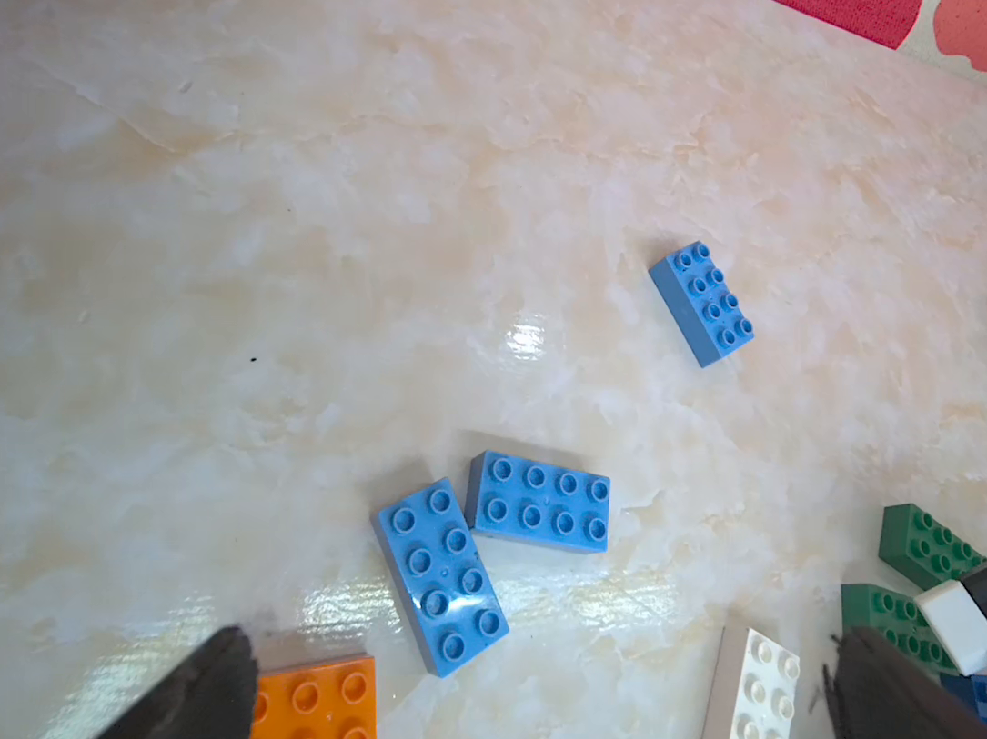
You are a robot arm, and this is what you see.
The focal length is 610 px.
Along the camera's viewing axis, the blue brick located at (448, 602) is 24 cm out.
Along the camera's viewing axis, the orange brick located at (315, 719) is 21 cm out.
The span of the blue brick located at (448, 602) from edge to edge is 3 cm.
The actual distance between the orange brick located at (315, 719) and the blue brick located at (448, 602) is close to 6 cm.
